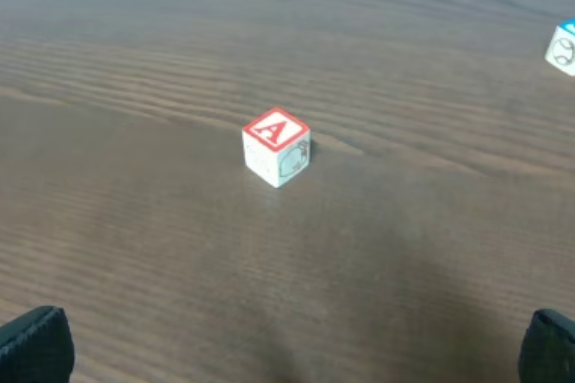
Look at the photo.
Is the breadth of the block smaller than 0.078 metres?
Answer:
yes
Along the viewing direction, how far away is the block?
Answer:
~0.281 metres
